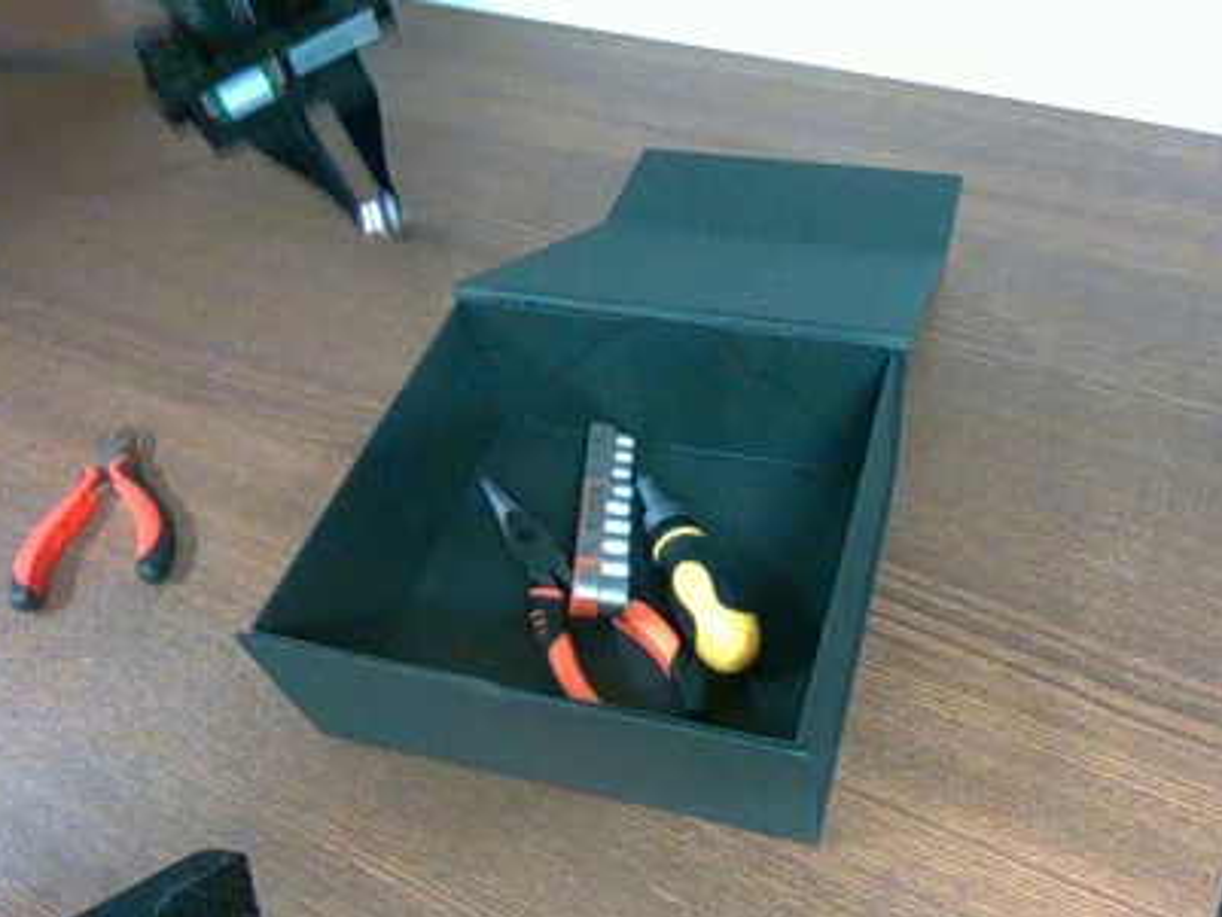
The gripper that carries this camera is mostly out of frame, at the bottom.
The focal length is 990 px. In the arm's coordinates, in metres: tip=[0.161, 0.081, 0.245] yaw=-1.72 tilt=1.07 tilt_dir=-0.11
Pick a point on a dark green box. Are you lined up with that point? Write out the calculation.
Dark green box: at (705, 324)
Going straight down, the gripper lands: below the picture
Error right in the picture ≈ -0.028 m
Error up in the picture ≈ 0.292 m
Picture right, in the arm's axes = (cos(yaw), sin(yaw)) = (cos(-1.72), sin(-1.72)) = (-0.149, -0.989)
Picture up, in the arm's axes = (-sin(yaw), cos(yaw)) = (0.989, -0.149)
Move = error right × picture right + error up × picture up = -0.028 × (-0.149, -0.989) + 0.292 × (0.989, -0.149) = (0.293, -0.016) m
Target = tip + move = (0.161, 0.081) + (0.293, -0.016) = (0.454, 0.065) m
Distance to move = √(0.293² + (-0.016)²) = 0.293 m
Lined up (within 0.02 m)? 0.293 ≥ 0.02, so no
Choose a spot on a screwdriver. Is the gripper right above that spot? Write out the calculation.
Screwdriver: at (720, 629)
Going straight down, the gripper lands: below the picture
Error right in the picture ≈ -0.023 m
Error up in the picture ≈ 0.175 m
Picture right, in the arm's axes = (cos(yaw), sin(yaw)) = (cos(-1.72), sin(-1.72)) = (-0.149, -0.989)
Picture up, in the arm's axes = (-sin(yaw), cos(yaw)) = (0.989, -0.149)
Move = error right × picture right + error up × picture up = -0.023 × (-0.149, -0.989) + 0.175 × (0.989, -0.149) = (0.177, -0.003) m
Target = tip + move = (0.161, 0.081) + (0.177, -0.003) = (0.338, 0.078) m
Distance to move = √(0.177² + (-0.003)²) = 0.177 m
Lined up (within 0.02 m)? 0.177 ≥ 0.02, so no
